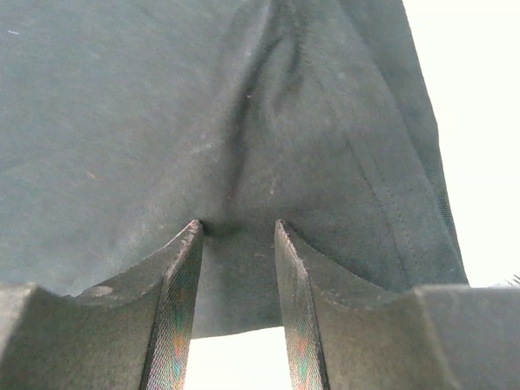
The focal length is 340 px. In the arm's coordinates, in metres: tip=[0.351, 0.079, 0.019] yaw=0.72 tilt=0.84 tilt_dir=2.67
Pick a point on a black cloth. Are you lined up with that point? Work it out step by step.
Black cloth: pixel (139, 103)
Going straight down, the gripper lands at: (244, 225)
Gap right in the image ~ -0.058 m
Gap up in the image ~ 0.057 m
Image right, in the arm's axes = (cos(yaw), sin(yaw)) = (cos(0.72), sin(0.72)) = (0.752, 0.659)
Image up, in the arm's axes = (-sin(yaw), cos(yaw)) = (-0.659, 0.752)
Move = gap right * image right + gap up * image up = -0.058 * (0.752, 0.659) + 0.057 * (-0.659, 0.752) = (-0.081, 0.005) m
Target = tip + move = (0.351, 0.079) + (-0.081, 0.005) = (0.270, 0.084) m
Length of the move = sqrt((-0.081)**2 + 0.005**2) = 0.081 m
Lined up (within 0.02 m)? 0.081 >= 0.02, so no
